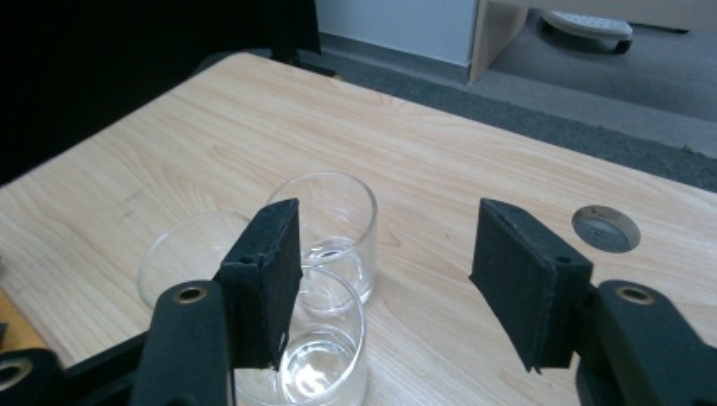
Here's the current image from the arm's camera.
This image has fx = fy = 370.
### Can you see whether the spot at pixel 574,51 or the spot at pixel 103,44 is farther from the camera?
the spot at pixel 574,51

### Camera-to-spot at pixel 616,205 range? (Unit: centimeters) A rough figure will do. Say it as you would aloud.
thirty-one centimetres

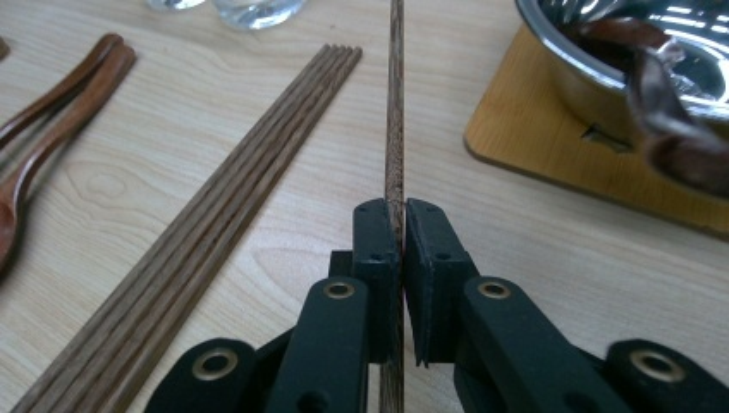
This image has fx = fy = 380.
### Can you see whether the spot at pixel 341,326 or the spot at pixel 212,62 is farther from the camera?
the spot at pixel 212,62

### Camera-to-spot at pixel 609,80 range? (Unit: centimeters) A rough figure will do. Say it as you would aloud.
eleven centimetres

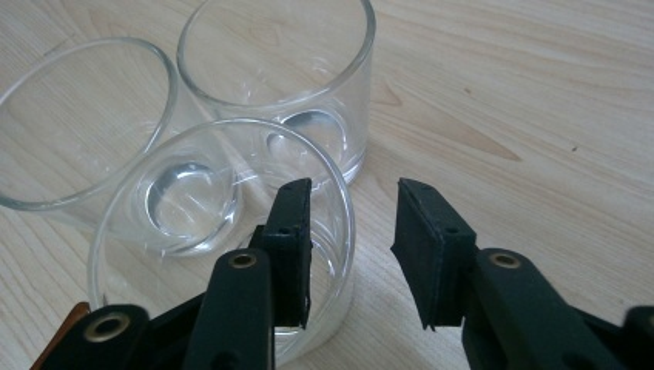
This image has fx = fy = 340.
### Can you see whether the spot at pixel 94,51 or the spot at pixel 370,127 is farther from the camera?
the spot at pixel 370,127

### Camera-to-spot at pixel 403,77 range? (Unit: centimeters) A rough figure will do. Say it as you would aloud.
twenty-one centimetres

